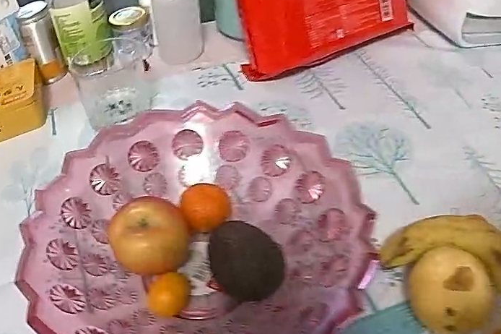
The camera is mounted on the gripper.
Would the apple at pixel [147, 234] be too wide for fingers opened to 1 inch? yes
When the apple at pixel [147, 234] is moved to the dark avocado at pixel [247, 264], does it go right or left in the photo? right
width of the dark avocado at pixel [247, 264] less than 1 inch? no
